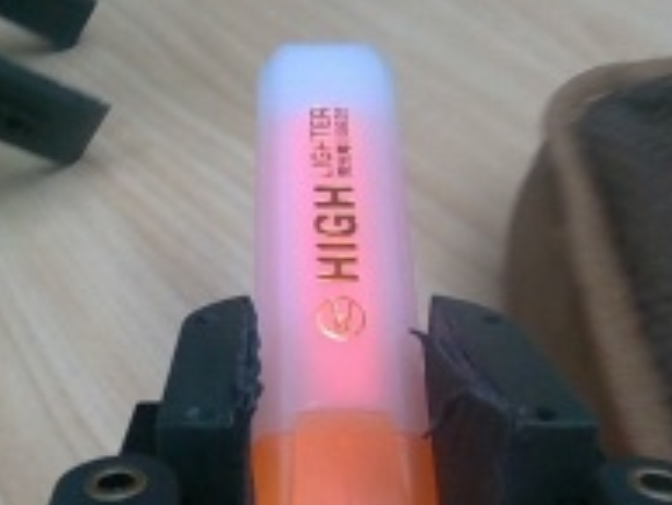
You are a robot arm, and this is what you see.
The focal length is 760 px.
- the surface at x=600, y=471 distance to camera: 7.1 cm
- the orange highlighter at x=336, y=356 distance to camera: 9.5 cm
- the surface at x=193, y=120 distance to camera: 26.0 cm
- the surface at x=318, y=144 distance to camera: 12.7 cm
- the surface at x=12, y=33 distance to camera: 30.6 cm
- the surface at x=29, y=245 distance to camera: 22.1 cm
